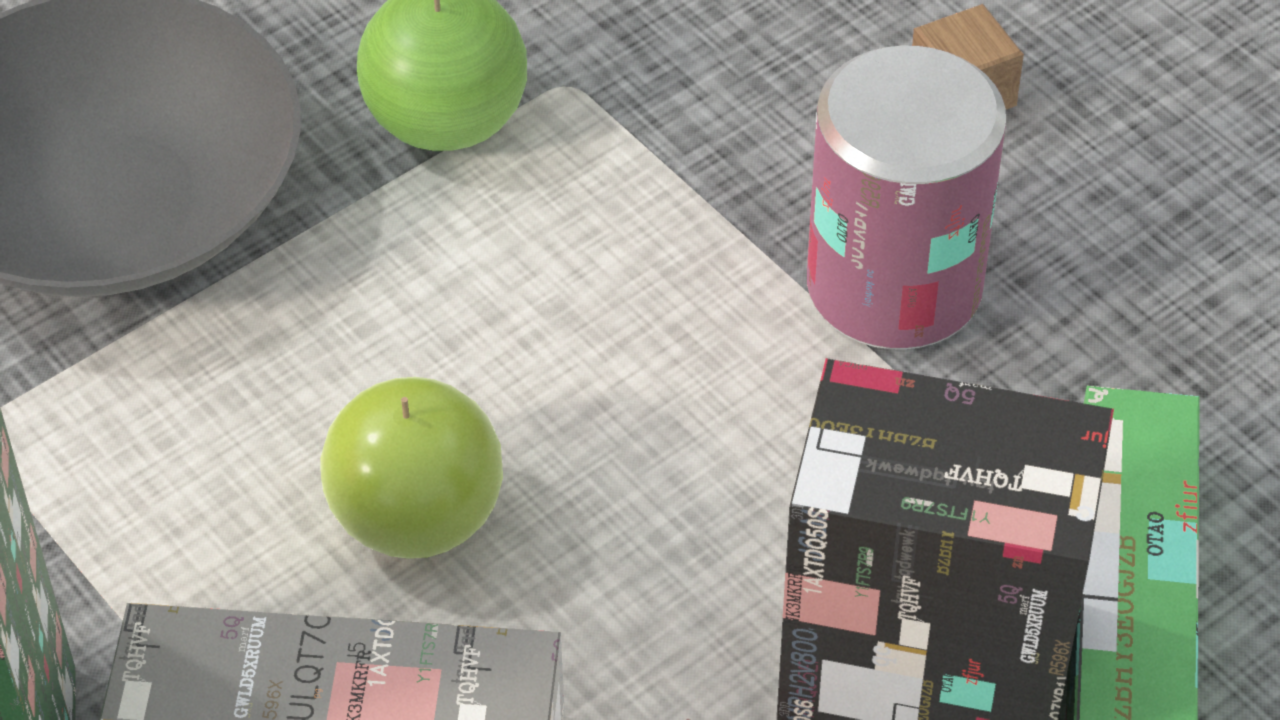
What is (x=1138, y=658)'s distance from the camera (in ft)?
3.46

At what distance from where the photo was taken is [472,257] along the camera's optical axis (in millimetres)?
1226

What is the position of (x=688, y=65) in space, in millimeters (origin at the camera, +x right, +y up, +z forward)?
(22, 133, 1298)

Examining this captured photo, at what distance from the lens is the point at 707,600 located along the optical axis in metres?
1.11

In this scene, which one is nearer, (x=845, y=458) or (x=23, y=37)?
(x=845, y=458)

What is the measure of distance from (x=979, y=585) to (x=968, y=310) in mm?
245

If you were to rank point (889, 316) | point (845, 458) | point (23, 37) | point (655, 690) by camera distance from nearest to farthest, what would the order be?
point (845, 458)
point (655, 690)
point (889, 316)
point (23, 37)

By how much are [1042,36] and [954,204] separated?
0.21 m

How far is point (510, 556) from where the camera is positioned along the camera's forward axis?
112.9 cm

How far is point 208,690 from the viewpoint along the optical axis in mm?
1023

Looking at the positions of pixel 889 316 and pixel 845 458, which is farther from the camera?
pixel 889 316

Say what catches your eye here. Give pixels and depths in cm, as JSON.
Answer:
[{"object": "can", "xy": [903, 195], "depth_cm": 111.5}, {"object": "box", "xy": [936, 549], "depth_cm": 95.5}]

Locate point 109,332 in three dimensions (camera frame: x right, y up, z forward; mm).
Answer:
(-221, 11, 1202)

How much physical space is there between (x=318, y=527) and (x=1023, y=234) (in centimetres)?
32.9

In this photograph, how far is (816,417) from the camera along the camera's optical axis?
97.8 cm

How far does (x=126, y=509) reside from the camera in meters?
1.14

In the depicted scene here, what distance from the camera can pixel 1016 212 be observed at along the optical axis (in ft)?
4.07

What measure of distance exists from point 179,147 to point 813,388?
0.30m
